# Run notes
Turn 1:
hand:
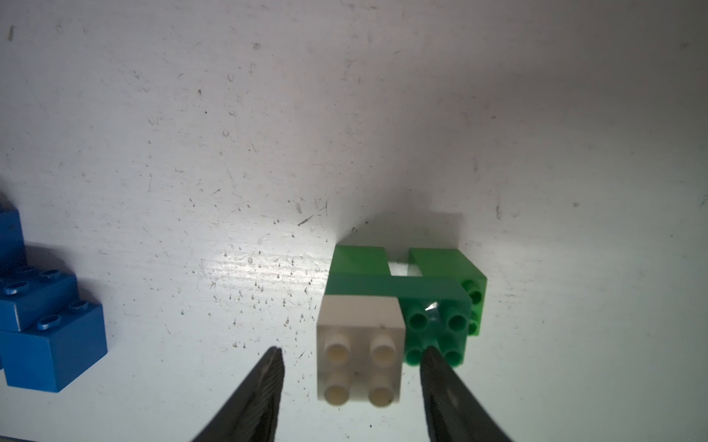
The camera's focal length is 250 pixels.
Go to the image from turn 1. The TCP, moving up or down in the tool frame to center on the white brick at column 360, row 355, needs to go 0.6 centimeters up.
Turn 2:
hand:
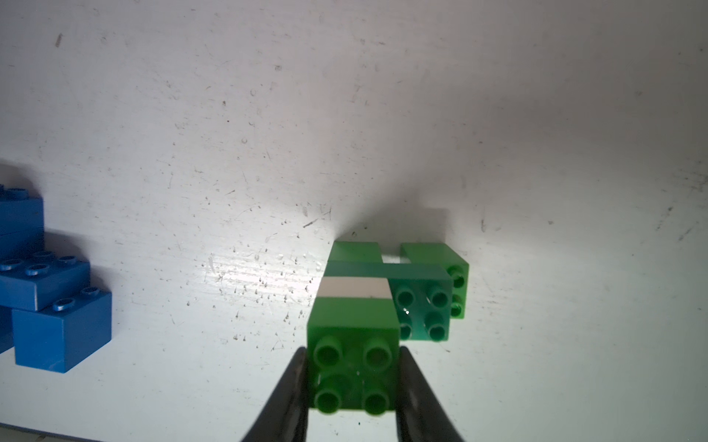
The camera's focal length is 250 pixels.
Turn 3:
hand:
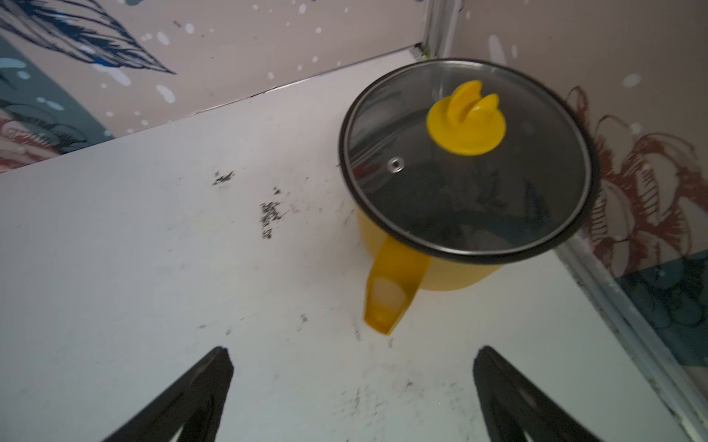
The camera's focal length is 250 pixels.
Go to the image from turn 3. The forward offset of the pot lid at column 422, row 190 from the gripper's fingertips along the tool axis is 8.5 centimeters.
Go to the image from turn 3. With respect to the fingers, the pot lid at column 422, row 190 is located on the right.
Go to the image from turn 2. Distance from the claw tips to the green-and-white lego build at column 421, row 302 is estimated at 4.5 centimeters.
